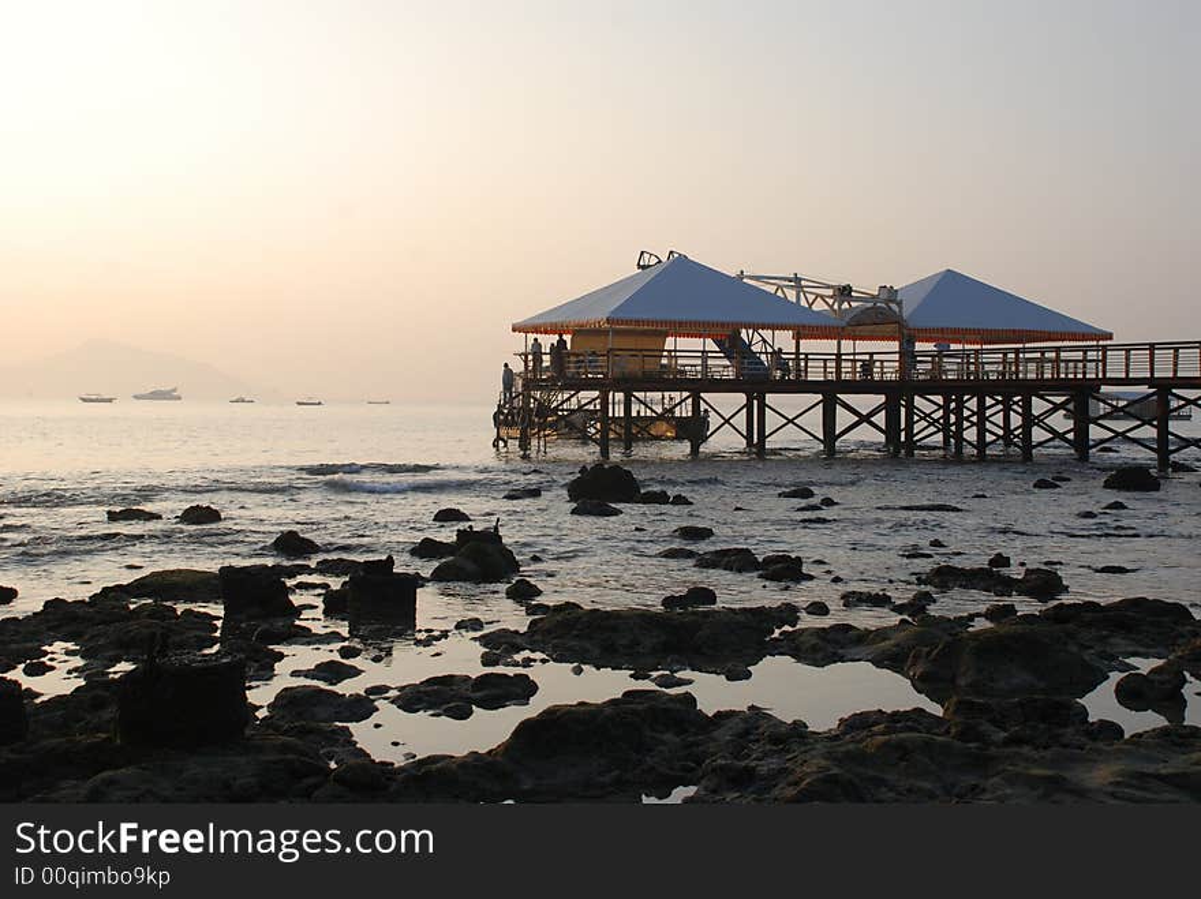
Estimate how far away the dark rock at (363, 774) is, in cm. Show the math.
Edge pixels: (331, 776), (389, 776)
True size ≈ 33.2 cm
Size in the image = 389 - 331 = 58 px
Focal length ≈ 1160 px
Depth = focal length * true size / size in the image = 1160 * 33.2 / 58 = 664.0 cm
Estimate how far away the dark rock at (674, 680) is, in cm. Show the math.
Edge pixels: (651, 680), (693, 680)
True size ≈ 35.1 cm
Size in the image = 693 - 651 = 42 px
Depth = focal length * true size / size in the image = 1160 * 35.1 / 42 = 969.4 cm
